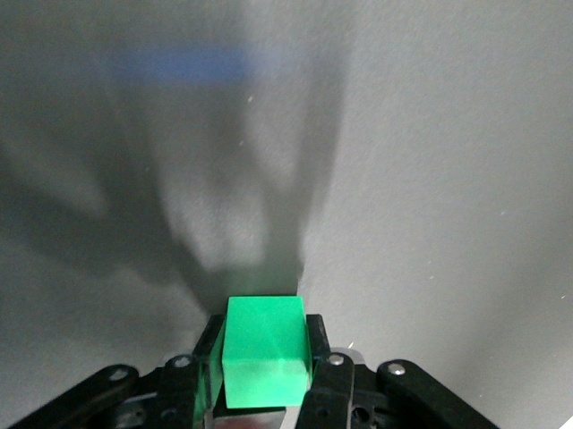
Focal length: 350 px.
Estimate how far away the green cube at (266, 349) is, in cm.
14.4
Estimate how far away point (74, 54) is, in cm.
9.8
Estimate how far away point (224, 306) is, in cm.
16.6
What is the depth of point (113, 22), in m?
0.096
